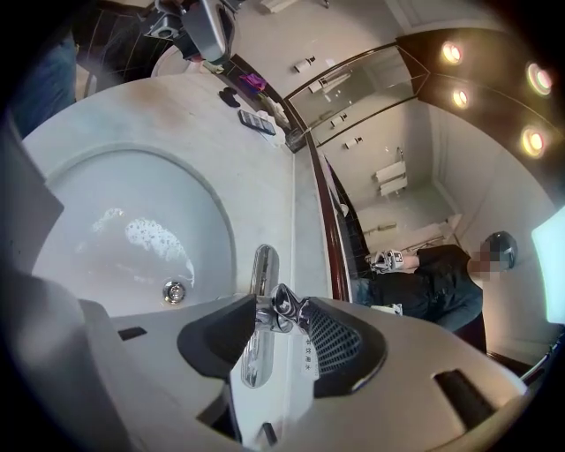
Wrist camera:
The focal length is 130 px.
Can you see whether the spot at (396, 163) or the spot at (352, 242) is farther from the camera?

The spot at (352, 242) is further away.

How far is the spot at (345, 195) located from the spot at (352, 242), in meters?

Best guess: 0.62 meters.

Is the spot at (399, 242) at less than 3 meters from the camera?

Yes.

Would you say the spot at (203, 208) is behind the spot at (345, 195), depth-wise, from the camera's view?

No.

